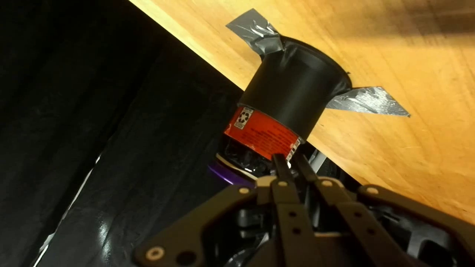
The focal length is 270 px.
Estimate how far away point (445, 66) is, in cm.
16.5
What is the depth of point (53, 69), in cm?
55.7
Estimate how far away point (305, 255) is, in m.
0.075
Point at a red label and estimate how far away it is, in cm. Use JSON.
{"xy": [254, 129], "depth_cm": 23.9}
